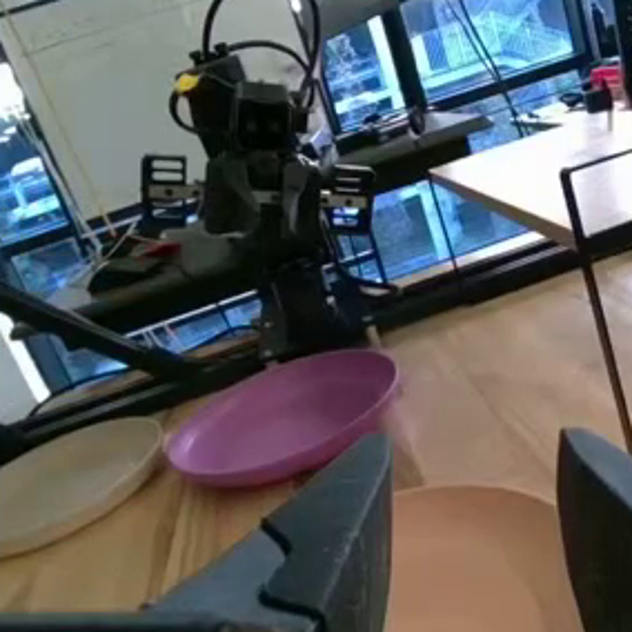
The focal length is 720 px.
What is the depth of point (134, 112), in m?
1.866
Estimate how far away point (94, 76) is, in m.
1.841
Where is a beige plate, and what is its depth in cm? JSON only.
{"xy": [50, 492], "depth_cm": 63.4}
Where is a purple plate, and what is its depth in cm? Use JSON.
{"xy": [292, 415], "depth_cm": 63.9}
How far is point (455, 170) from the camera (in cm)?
68.5
